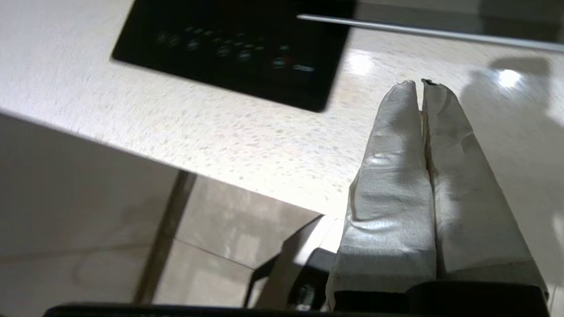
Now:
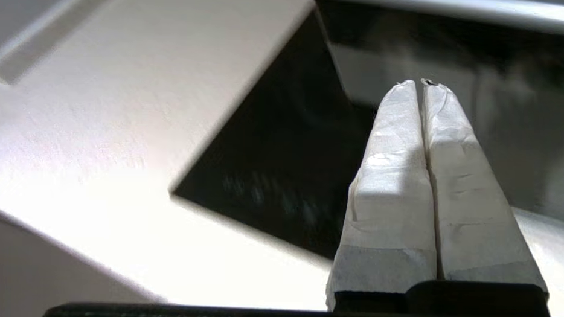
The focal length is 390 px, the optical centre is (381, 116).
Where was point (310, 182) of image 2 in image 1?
[238, 21]
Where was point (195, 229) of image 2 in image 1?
[142, 85]
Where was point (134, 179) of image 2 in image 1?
[76, 50]
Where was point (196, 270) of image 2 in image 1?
[151, 121]
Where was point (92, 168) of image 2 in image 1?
[33, 46]
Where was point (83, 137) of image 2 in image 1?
[14, 18]
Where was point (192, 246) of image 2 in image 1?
[143, 101]
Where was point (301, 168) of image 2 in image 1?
[227, 9]
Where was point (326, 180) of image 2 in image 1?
[253, 16]
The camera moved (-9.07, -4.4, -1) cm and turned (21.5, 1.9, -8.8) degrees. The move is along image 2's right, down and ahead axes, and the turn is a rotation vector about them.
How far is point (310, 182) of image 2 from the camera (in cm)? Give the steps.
Same point in image 1: (238, 21)
Lens distortion: small
Corrected for the turn = (238, 21) rotated by (-21.5, -1.9, 8.8) degrees = (232, 147)
Disparity in x = 232 - 310 = -78 px
Pixels from centre = 232 - 381 = -149 px
Depth = (focal length * move right - pixels from centre * move ahead) / disparity = (390 * (-9.07) - (-149) * (-1)) / (-78) = (-3537.3 - 149) / (-78) = -3686.3 / (-78) = 47.3 cm
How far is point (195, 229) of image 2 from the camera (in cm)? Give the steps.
Same point in image 1: (142, 85)
Lens distortion: small
Corrected for the turn = (142, 85) rotated by (-21.5, -1.9, 8.8) degrees = (114, 195)
Disparity in x = 114 - 195 = -81 px
Pixels from centre = 114 - 381 = -267 px
Depth = (focal length * move right - pixels from centre * move ahead) / disparity = (390 * (-9.07) - (-267) * (-1)) / (-81) = (-3537.3 - 267) / (-81) = -3804.3 / (-81) = 47.0 cm
